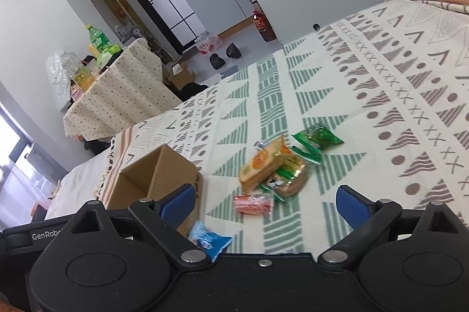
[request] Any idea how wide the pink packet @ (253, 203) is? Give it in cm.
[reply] 2.9 cm
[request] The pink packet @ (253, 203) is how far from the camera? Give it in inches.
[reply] 11.9 in
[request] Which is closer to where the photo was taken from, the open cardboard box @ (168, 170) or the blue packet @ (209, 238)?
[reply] the blue packet
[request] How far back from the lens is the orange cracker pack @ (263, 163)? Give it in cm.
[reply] 32.2 cm
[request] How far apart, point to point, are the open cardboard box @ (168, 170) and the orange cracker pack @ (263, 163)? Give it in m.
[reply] 0.144 m
